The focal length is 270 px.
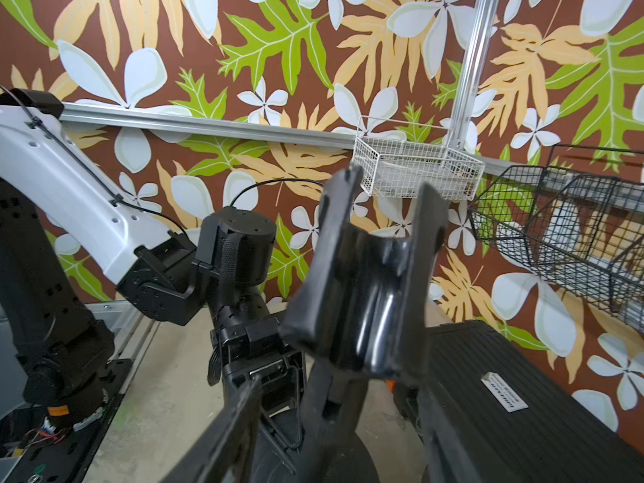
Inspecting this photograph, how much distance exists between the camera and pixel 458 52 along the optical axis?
64.6 centimetres

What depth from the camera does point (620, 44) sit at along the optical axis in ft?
1.228

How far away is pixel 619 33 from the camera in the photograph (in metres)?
0.376

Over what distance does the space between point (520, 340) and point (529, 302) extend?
3.26 inches

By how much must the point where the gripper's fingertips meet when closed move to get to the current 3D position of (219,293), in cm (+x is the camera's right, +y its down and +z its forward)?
(-11.2, 0.0, 19.4)

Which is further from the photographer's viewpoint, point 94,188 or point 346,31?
point 346,31

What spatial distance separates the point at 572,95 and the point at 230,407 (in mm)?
643

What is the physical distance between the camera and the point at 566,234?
44.7 centimetres

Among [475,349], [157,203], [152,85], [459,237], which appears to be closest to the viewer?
[475,349]

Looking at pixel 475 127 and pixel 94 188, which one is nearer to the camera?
pixel 94 188

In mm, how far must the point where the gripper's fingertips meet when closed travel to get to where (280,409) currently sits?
25

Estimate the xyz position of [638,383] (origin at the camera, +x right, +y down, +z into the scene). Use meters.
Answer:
(0.458, 0.191, 0.364)

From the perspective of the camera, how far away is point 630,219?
36.6cm

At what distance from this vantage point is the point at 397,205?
2.517 feet

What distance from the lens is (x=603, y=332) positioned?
40.5 centimetres

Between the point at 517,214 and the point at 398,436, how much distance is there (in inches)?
24.55

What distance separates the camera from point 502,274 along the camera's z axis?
0.589 m

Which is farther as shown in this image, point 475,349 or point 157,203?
point 157,203

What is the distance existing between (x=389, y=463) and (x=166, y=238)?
16.46 inches

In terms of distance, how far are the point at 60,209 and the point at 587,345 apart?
74.4 cm

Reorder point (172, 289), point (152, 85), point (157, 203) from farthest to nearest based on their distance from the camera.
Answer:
point (157, 203) → point (152, 85) → point (172, 289)

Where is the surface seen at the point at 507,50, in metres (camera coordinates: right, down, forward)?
(0.404, -0.385, 0.563)

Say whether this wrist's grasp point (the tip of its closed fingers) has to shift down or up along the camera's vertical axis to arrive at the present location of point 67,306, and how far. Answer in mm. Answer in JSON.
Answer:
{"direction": "down", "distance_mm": 28}

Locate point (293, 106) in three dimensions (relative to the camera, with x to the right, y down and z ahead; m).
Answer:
(-0.062, -0.284, 0.615)

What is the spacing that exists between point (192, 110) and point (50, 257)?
35.9 centimetres

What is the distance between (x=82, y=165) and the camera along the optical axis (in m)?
0.290

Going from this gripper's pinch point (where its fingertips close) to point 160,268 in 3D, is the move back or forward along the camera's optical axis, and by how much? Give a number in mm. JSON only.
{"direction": "forward", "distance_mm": 191}
